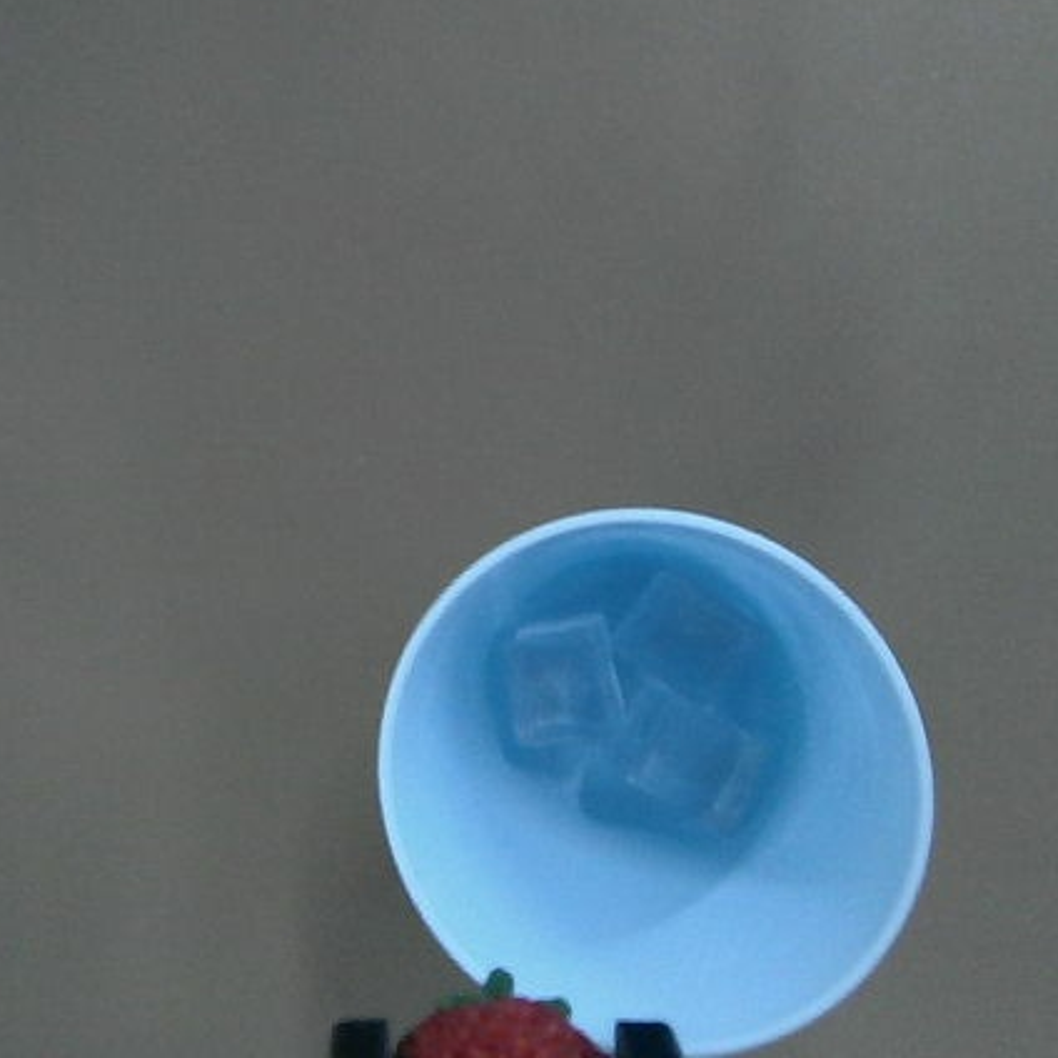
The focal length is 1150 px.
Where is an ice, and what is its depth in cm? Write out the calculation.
Location: (679, 769)
Opposite edges: (611, 741), (749, 811)
Size in the image = sqrt((749 - 611)^2 + (811 - 741)^2) = 155 px
True size: about 3.2 cm
Depth = focal length * true size / size in the image = 1150 * 3.2 / 155 = 23.7 cm
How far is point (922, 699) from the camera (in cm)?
23.4
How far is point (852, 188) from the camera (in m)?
0.239
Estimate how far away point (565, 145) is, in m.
0.249
